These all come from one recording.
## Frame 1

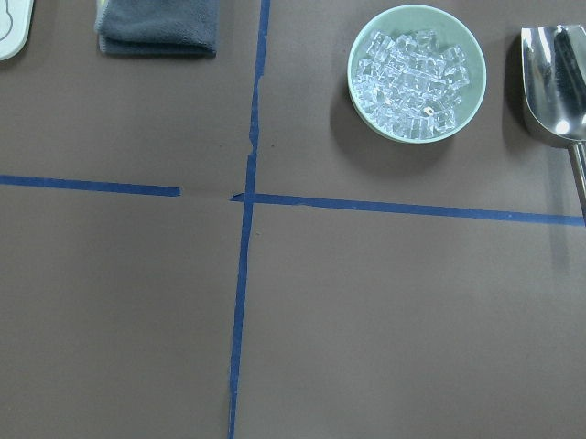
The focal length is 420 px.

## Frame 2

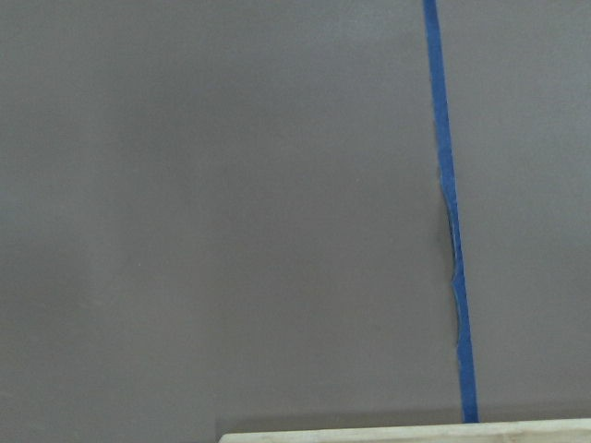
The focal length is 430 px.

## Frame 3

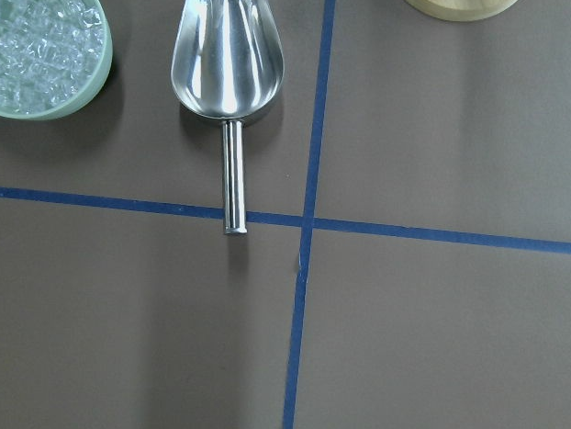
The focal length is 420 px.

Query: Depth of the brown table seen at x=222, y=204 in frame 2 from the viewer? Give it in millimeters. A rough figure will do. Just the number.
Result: 307
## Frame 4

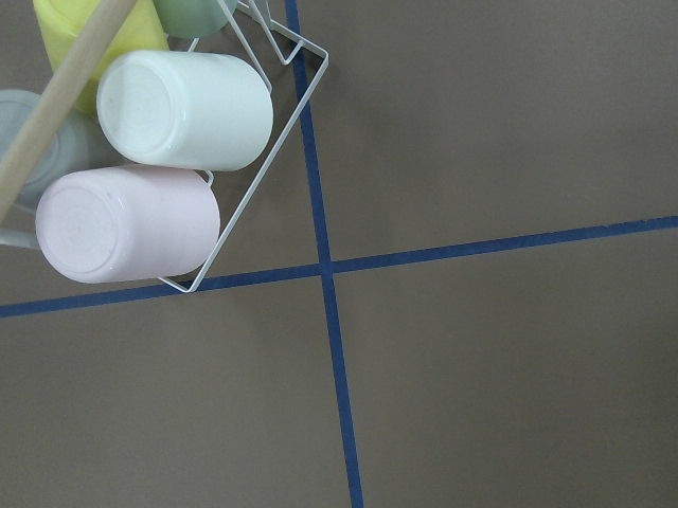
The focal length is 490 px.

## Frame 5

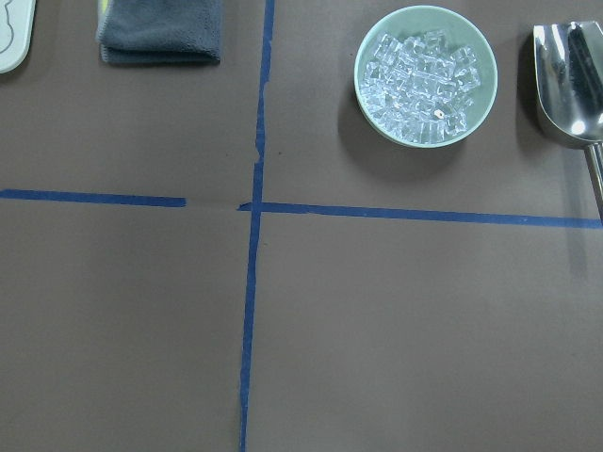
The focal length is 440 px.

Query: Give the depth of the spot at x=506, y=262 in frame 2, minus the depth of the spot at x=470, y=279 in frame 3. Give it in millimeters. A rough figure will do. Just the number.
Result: -93
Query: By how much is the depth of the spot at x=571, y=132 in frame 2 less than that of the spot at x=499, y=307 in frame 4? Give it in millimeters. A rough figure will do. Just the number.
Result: 116
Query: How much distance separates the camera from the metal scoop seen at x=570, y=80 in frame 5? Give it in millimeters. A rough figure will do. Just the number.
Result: 442
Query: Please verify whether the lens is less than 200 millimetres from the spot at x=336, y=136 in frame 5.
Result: nope
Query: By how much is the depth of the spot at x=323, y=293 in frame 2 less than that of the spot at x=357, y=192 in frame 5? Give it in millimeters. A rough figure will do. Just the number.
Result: 156
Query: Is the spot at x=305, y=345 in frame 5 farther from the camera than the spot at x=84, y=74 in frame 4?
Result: yep
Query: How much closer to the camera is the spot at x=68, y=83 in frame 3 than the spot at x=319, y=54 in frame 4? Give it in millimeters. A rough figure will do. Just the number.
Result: 54
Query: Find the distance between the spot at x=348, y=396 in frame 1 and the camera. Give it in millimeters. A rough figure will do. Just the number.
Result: 438
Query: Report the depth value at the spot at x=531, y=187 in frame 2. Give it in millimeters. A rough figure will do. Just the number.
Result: 291
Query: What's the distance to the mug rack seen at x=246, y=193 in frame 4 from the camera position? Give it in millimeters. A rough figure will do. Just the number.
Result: 408
